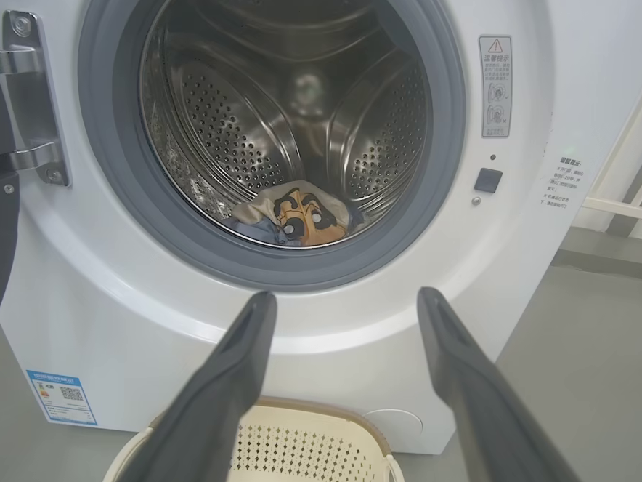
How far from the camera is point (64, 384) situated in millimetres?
450

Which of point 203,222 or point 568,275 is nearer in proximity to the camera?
point 203,222

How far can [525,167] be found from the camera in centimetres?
29.9

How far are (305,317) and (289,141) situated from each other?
34.7 centimetres

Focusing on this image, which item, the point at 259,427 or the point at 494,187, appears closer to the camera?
the point at 494,187

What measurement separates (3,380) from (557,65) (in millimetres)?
812

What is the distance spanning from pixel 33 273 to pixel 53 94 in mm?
177

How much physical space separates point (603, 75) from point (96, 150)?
417 mm

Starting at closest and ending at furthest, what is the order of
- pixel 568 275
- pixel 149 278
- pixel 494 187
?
pixel 494 187 → pixel 149 278 → pixel 568 275

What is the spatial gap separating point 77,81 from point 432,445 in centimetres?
59.4

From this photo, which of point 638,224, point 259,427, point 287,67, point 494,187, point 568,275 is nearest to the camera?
point 494,187

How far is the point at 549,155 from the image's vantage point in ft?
0.924

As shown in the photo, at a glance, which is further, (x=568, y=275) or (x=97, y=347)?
(x=568, y=275)

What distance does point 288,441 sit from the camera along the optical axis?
467 millimetres

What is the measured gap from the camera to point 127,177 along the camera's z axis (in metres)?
0.326

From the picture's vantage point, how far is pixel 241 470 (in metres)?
0.482

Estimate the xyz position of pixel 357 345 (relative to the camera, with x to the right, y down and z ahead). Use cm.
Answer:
(4.3, 11.9, 40.1)

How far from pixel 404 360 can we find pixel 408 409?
0.097 m

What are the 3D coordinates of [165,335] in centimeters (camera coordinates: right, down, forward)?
(-16.5, 10.2, 39.9)

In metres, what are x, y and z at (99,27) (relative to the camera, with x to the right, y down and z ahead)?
(-0.161, -0.156, 0.264)

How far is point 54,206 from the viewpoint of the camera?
1.127ft

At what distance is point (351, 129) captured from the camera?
61.3 centimetres

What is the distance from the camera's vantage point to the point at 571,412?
0.616 metres
